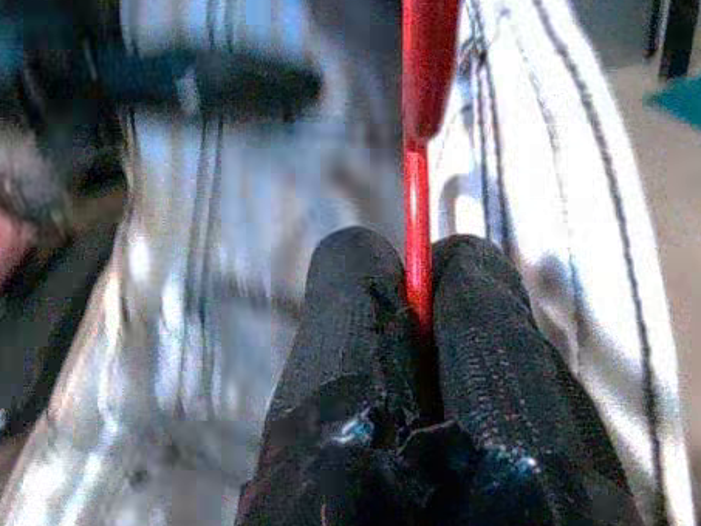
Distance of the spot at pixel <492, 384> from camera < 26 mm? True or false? False
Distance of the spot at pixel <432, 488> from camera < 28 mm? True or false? False
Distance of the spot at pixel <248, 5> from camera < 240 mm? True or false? True
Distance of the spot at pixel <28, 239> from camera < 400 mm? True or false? False
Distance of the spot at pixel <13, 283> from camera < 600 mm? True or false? False
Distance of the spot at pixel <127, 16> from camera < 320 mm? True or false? True
